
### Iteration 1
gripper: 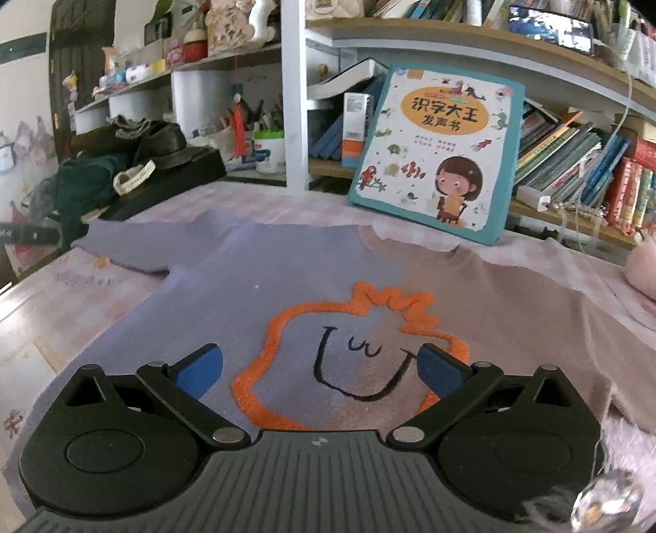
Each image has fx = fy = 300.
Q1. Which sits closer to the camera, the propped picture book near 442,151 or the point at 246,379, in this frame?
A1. point at 246,379


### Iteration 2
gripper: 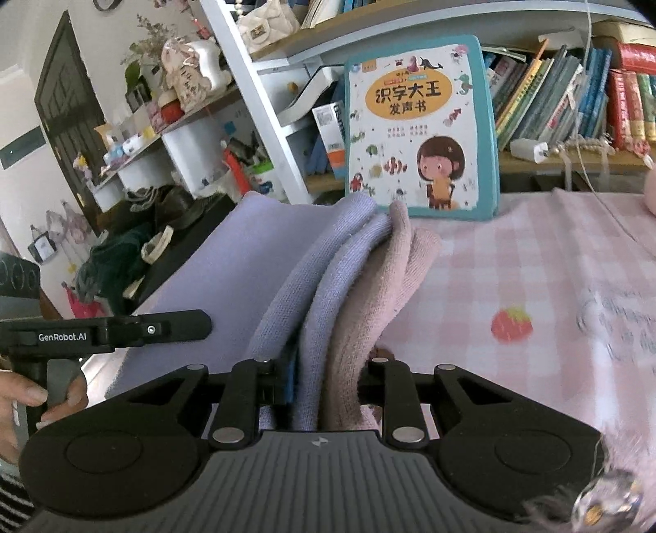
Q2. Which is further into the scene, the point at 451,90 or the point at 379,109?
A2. point at 379,109

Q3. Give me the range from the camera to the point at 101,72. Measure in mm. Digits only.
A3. 973

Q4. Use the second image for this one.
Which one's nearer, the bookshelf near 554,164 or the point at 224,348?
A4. point at 224,348

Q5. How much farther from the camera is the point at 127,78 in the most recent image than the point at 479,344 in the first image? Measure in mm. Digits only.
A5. 606

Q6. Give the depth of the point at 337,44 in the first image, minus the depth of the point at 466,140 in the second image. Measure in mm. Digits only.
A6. 164

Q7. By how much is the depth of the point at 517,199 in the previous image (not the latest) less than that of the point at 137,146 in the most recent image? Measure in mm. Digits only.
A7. 404

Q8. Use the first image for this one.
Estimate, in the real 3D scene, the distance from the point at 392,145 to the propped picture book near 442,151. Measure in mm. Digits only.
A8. 81

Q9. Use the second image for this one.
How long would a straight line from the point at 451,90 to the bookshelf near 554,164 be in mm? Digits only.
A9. 193

